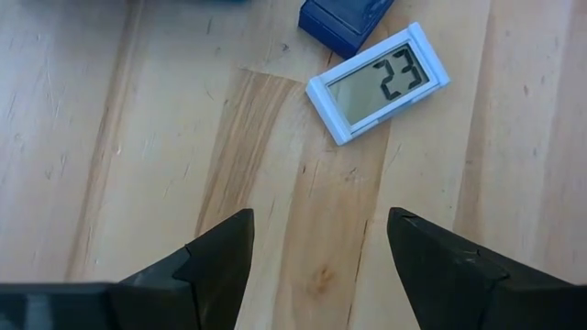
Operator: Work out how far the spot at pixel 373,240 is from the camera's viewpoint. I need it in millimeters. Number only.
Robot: 155
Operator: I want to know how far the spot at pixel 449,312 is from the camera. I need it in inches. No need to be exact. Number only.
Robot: 3
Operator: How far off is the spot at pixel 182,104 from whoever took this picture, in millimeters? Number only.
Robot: 149
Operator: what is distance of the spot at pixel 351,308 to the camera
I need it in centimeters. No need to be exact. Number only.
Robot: 15
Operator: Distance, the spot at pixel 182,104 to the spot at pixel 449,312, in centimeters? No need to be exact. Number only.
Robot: 14
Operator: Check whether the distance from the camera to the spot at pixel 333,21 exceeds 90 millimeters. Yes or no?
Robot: Yes
